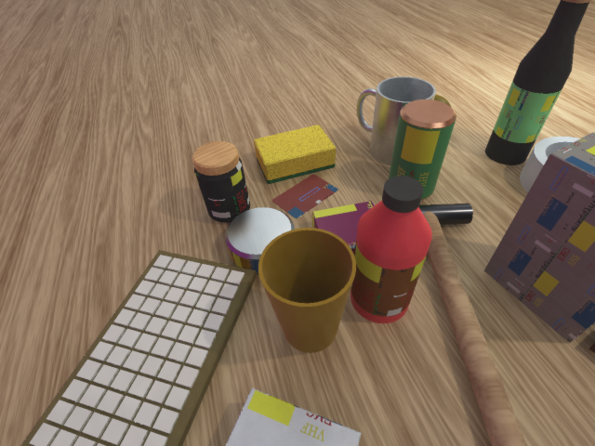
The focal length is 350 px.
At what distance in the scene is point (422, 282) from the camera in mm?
400

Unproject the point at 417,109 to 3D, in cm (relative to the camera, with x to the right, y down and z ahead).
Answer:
(14.8, -14.0, 42.9)

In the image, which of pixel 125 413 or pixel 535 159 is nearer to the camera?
pixel 125 413

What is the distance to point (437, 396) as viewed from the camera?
316mm

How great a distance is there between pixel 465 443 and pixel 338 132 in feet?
1.593

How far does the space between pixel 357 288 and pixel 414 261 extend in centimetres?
7.7

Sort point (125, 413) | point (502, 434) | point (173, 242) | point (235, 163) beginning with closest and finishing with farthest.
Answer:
point (502, 434) → point (125, 413) → point (235, 163) → point (173, 242)

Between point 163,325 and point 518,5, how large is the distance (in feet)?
4.324

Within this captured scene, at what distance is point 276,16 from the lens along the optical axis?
1.106m

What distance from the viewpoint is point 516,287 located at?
373 mm

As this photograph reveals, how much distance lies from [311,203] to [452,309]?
23.2 centimetres

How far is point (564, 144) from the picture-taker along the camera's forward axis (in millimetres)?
494

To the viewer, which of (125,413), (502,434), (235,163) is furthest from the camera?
(235,163)

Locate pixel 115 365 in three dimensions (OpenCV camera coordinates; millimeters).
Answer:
(-175, 138, 336)

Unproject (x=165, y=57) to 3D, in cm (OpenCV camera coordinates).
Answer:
(-34.7, -43.5, 91.5)

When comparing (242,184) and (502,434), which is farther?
(242,184)

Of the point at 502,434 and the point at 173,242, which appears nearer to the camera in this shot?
the point at 502,434

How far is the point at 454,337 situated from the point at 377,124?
0.316 metres

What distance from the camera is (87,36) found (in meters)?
1.061

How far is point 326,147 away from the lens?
0.528 m

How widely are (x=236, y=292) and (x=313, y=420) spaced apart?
0.159 meters

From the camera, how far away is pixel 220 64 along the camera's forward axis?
863mm

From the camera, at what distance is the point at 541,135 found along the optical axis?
58.7 cm
